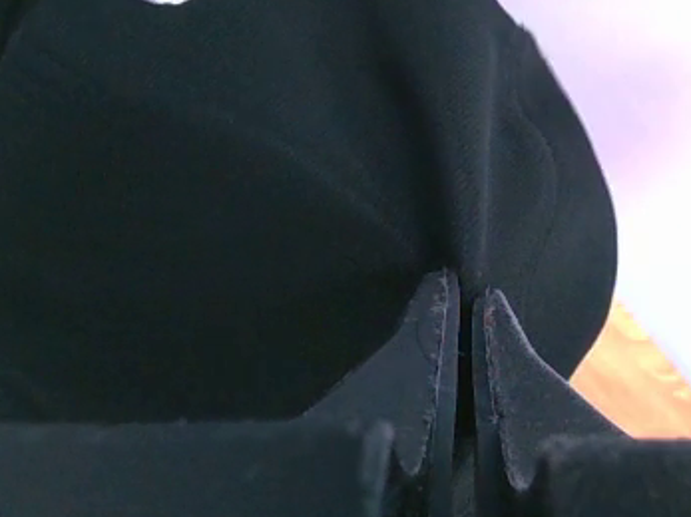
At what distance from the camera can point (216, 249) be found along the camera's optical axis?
6.03 inches

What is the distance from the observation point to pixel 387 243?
140 mm

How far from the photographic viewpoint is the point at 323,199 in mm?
143

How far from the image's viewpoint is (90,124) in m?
0.156

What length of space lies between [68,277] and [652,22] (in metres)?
0.404

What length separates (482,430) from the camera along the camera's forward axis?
0.081 m

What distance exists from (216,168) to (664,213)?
1.694 ft

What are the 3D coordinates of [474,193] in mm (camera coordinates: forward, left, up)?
(139, -24, 12)

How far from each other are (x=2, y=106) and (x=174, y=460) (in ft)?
0.472

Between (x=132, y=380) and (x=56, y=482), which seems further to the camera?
(x=132, y=380)

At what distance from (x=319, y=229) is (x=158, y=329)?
0.042m

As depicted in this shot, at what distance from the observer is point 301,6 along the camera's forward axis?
0.156 metres

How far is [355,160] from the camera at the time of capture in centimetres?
14.6

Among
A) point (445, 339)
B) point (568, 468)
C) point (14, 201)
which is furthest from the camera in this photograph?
point (14, 201)

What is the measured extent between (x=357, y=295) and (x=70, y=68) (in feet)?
0.230

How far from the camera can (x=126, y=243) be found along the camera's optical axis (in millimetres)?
161

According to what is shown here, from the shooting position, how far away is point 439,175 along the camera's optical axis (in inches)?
5.59

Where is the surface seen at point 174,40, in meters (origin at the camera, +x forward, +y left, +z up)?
(0.154, 0.032, 0.042)

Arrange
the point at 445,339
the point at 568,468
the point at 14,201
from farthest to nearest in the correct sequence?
the point at 14,201 → the point at 445,339 → the point at 568,468

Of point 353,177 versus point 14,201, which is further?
point 14,201

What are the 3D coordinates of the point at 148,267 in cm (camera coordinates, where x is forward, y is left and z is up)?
(16.1, 3.8, -0.1)

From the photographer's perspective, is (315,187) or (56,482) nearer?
(56,482)

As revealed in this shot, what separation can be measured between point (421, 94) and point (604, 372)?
542 millimetres
